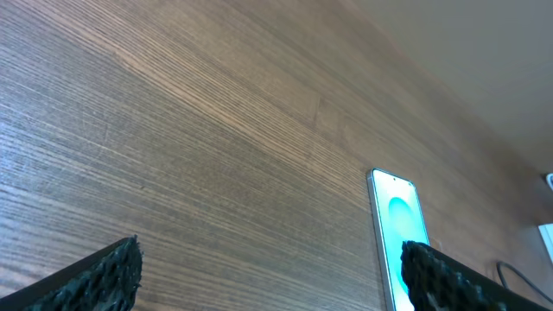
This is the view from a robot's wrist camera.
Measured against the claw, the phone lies right.
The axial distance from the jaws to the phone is 5.7 inches.
